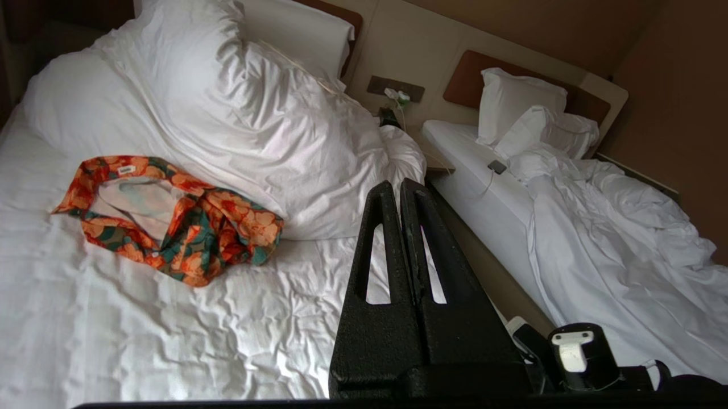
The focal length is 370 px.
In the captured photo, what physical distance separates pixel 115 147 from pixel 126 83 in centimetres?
16.1

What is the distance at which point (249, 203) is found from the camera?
2.779ft

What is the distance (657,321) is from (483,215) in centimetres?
75.2

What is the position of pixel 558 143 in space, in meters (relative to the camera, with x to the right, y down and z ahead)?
(1.073, -0.357, 1.987)

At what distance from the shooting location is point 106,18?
119.4 centimetres

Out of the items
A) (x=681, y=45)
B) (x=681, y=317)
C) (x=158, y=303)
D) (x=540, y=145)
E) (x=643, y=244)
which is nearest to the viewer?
(x=158, y=303)

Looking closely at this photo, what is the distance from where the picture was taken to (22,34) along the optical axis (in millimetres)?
982

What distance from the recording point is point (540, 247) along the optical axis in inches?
56.71

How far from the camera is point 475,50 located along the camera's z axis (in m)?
1.961

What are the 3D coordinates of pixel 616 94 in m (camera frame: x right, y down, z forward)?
(1.582, -0.712, 2.244)

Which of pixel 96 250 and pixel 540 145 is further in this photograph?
pixel 540 145

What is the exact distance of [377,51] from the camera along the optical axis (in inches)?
68.97

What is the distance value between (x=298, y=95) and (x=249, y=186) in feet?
0.842

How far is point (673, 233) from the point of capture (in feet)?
4.748

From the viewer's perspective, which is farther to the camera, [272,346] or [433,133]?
[433,133]

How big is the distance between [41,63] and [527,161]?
1853 mm

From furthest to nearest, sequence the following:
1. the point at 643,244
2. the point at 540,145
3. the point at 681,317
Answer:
the point at 540,145 → the point at 643,244 → the point at 681,317

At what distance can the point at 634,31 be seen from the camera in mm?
2349

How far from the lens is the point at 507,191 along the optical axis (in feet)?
5.412

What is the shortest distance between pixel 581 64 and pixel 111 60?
2.566 m

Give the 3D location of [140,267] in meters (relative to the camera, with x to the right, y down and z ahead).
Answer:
(-0.442, 0.117, 0.731)

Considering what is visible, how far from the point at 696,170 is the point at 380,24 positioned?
2079 millimetres

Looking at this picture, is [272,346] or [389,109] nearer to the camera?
[272,346]
